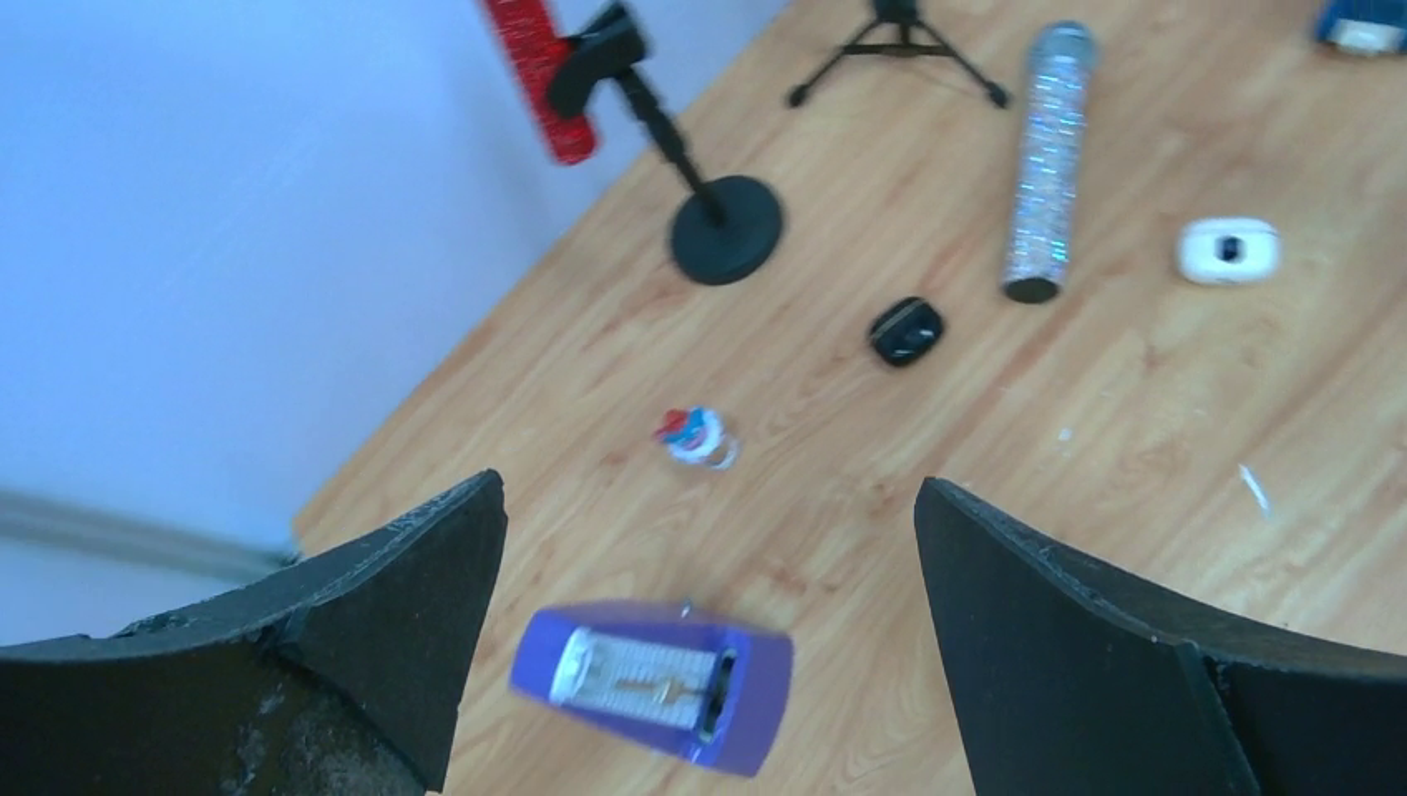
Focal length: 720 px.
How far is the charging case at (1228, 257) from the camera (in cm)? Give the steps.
Real size ≈ 4.4 cm
Edges: (1228, 218), (1228, 284)
Size in the image = 284 − 218 = 66 px
Depth = focal length × real size / size in the image = 720 × 4.4 / 66 = 48.0 cm
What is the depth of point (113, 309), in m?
0.522
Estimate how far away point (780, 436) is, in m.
0.550
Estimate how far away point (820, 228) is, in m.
0.613
